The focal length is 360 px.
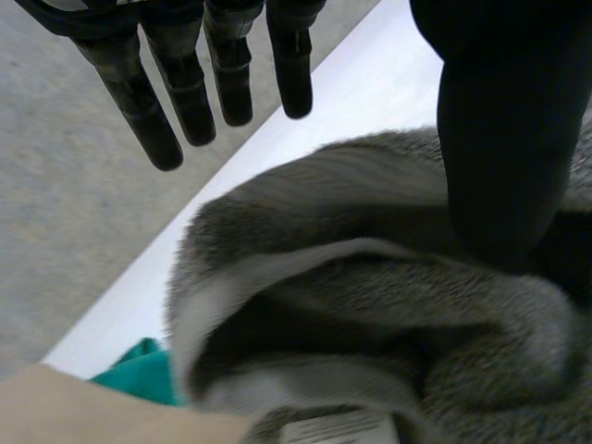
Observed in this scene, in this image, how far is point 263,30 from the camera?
693 mm

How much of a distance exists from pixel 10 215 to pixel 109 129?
19.3 cm

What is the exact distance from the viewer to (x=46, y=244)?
22.09 inches

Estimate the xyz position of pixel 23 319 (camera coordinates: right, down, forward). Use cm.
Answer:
(-42.5, 14.7, 56.0)

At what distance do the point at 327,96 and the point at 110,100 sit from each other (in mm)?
348

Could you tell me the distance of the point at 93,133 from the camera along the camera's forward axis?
0.57 meters

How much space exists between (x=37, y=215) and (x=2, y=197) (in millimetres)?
48

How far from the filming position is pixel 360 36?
27.89 inches

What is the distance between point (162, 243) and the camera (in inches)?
23.89

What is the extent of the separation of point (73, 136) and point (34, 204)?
0.12 m

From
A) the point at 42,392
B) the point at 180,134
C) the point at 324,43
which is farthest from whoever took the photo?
the point at 324,43

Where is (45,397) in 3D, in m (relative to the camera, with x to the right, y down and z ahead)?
(-0.191, 0.131, 0.274)

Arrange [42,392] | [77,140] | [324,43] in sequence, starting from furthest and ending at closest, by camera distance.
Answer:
[324,43], [77,140], [42,392]

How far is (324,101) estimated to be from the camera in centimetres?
57.3

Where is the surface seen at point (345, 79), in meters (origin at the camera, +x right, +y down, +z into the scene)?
(0.078, -0.234, 0.579)

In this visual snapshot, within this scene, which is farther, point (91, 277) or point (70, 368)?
point (91, 277)

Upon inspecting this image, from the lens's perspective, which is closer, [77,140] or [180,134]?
[77,140]

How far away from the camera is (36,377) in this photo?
0.29 metres

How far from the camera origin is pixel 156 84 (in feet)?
2.00

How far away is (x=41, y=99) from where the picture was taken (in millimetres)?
531

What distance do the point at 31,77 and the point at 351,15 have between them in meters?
0.62

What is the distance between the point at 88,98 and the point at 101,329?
1.161 ft

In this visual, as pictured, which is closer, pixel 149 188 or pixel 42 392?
pixel 42 392
